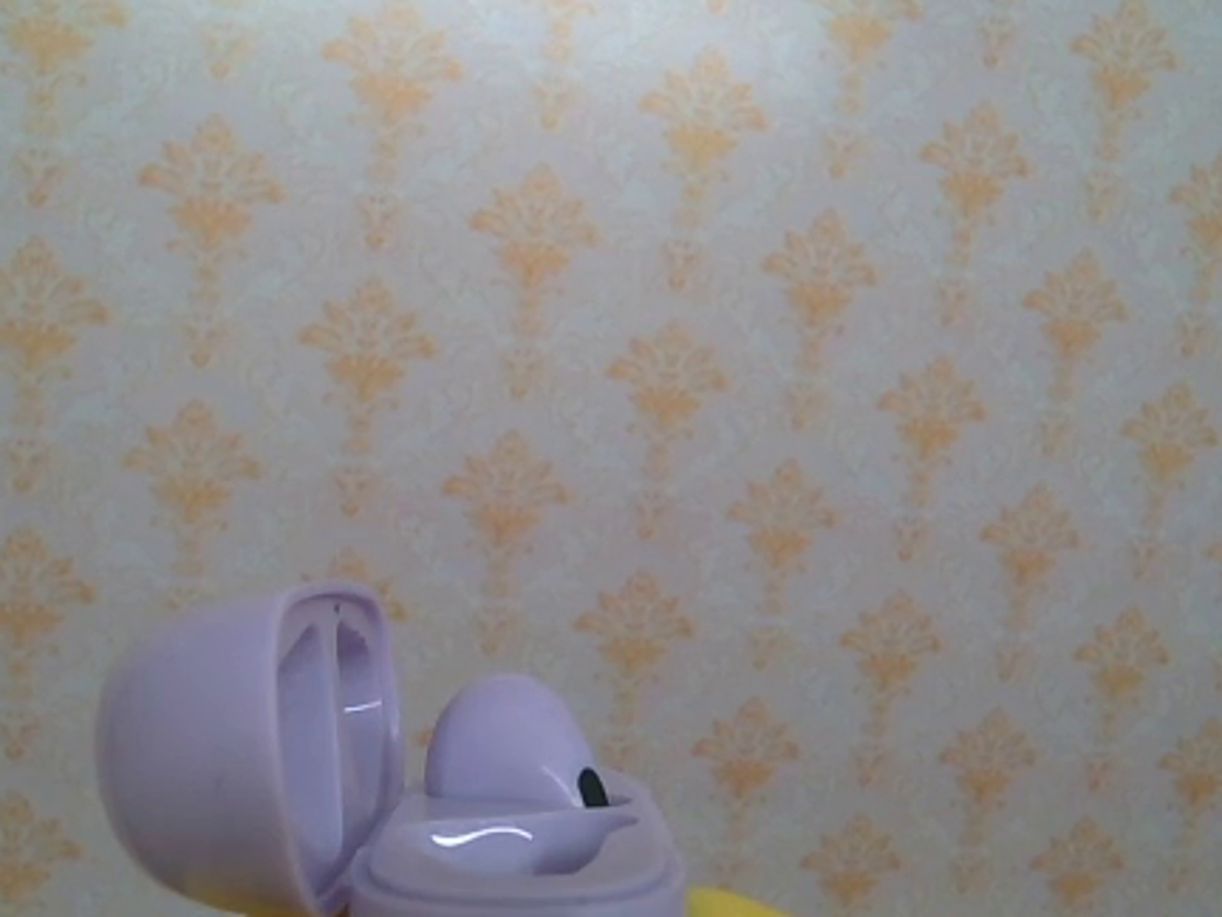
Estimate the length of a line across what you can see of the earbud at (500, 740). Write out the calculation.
Real span ≈ 1.2 cm
Endpoints: (431, 740), (584, 740)
Span in pixels = 584 − 431 = 153 px
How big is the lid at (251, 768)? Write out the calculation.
Real span ≈ 1.9 cm
Endpoints: (235, 604), (265, 909)
Span in pixels = √((265 − 235)² + (909 − 604)²) = 306 px
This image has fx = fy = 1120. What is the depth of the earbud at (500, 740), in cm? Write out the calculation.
Depth = focal length × real span / span in pixels = 1120 × 1.2 / 153 = 8.8 cm
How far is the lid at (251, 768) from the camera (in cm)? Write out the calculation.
Depth = focal length × real span / span in pixels = 1120 × 1.9 / 306 = 7.0 cm
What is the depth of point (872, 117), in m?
0.530
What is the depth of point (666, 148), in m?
0.514
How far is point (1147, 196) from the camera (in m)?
0.566
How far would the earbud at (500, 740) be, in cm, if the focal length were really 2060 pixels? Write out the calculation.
Depth = focal length × real span / span in pixels = 2060 × 1.2 / 153 = 16.2 cm
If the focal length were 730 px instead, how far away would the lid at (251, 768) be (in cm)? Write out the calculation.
Depth = focal length × real span / span in pixels = 730 × 1.9 / 306 = 4.5 cm
